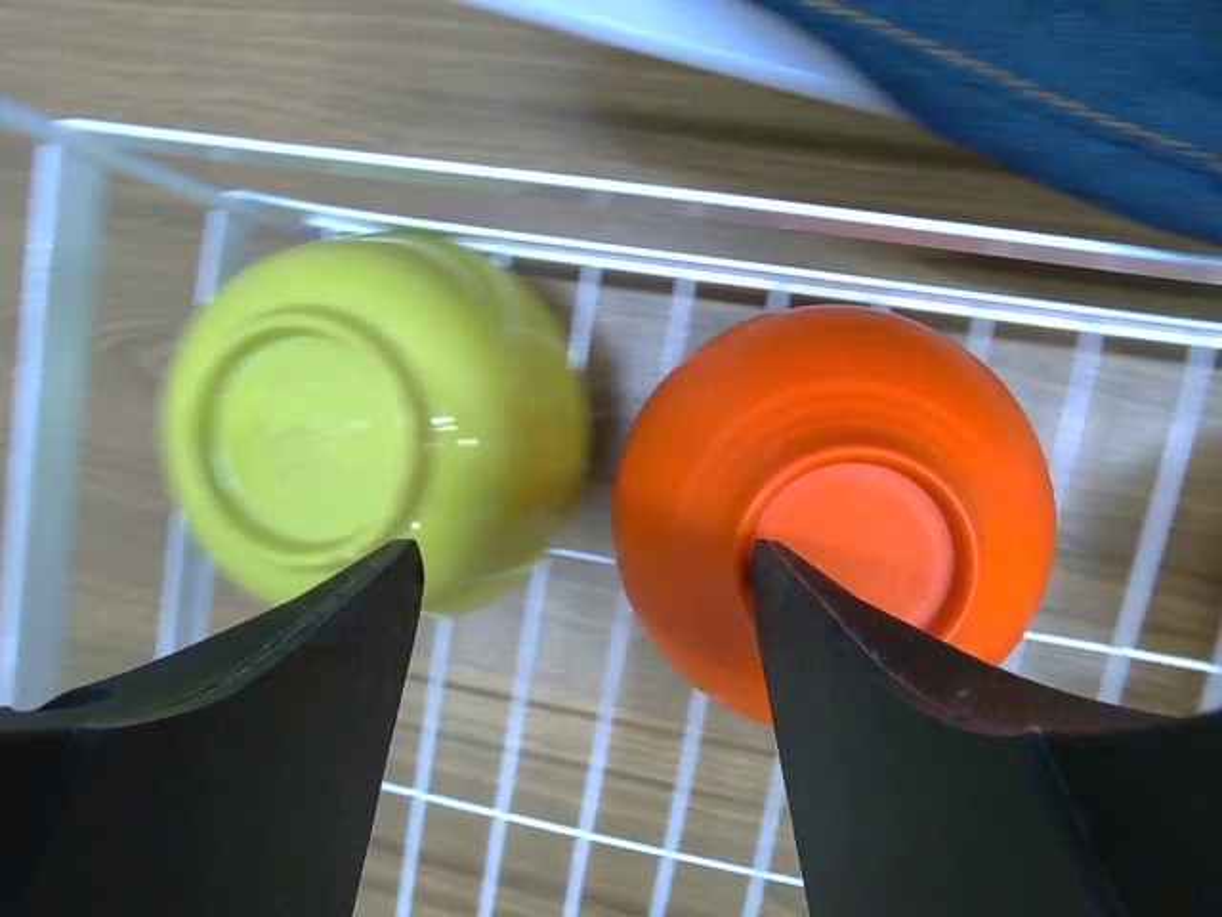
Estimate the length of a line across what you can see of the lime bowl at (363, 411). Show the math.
Physical span ≈ 10.6 cm
Opposite edges: (161, 408), (588, 432)
Apparent span = √((588 - 161)² + (432 - 408)²) = 428 px
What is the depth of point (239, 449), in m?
0.174
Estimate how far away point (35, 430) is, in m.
0.164
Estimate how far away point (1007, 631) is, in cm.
15.2
